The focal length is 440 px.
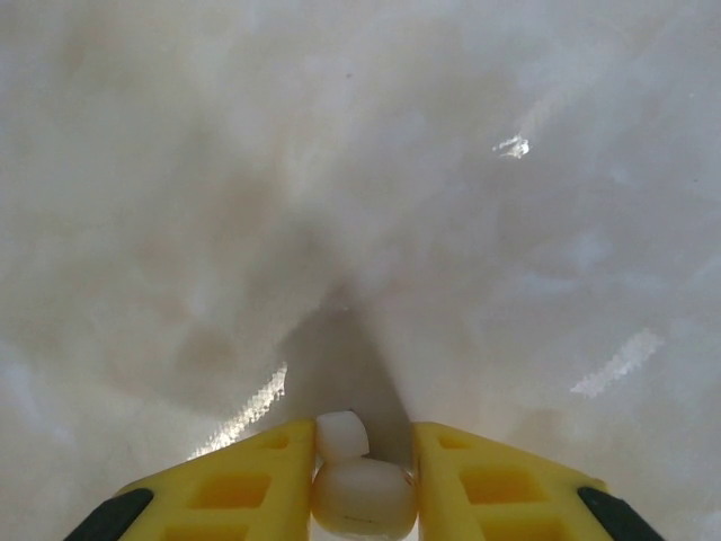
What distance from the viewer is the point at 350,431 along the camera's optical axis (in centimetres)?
9.2

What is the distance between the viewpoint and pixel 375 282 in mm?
90

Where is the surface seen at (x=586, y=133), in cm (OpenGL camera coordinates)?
(4.1, 2.6, -7.9)

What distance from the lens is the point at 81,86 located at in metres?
0.096

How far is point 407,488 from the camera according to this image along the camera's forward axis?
0.086 metres

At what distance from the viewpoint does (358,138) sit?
0.087 meters

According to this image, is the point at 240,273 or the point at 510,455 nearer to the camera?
the point at 510,455

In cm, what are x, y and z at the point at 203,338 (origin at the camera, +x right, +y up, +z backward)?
(-3.5, -1.4, -9.8)

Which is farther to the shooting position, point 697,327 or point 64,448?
point 64,448

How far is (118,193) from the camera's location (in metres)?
0.098

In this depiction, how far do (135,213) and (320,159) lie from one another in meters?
0.044

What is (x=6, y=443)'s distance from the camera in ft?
0.369

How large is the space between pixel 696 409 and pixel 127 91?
0.428 ft

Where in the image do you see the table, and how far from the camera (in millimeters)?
(473, 203), 85 millimeters

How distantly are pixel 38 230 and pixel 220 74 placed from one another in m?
0.057

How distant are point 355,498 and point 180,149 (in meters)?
0.079

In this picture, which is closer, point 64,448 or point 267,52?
point 267,52

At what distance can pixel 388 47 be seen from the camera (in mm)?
84
